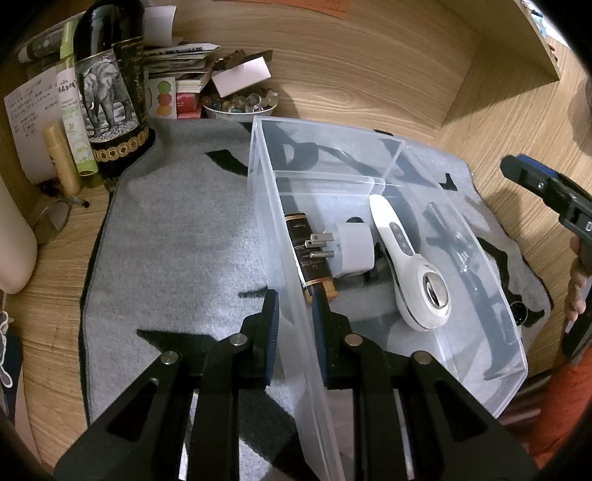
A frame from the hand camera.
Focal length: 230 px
**Question:** Give the pixel coordinates of the white plug adapter.
**Answer:** (x=353, y=251)

**Question:** Which is nearer in depth, point (x=146, y=329) or point (x=400, y=288)?
**Answer:** Point (x=146, y=329)

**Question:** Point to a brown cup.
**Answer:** Brown cup not visible

**Question:** Point to a grey felt mat.
**Answer:** (x=178, y=237)

